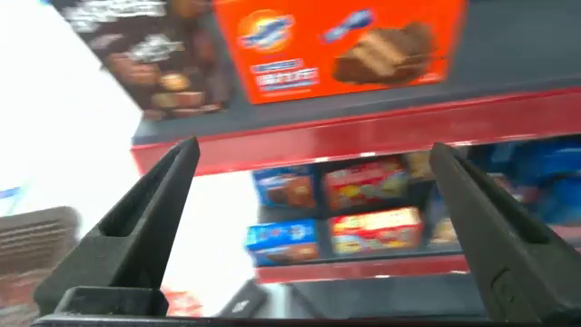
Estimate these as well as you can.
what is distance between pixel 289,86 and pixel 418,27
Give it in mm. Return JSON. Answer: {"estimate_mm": 112}
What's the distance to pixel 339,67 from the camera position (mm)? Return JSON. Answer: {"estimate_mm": 249}
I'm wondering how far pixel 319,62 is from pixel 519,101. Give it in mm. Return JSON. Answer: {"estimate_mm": 168}
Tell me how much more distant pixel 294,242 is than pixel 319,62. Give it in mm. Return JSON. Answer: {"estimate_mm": 301}
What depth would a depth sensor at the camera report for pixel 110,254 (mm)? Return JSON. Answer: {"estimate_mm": 74}
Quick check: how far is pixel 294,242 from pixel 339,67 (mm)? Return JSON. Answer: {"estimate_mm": 374}
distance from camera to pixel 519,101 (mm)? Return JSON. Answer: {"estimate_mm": 240}
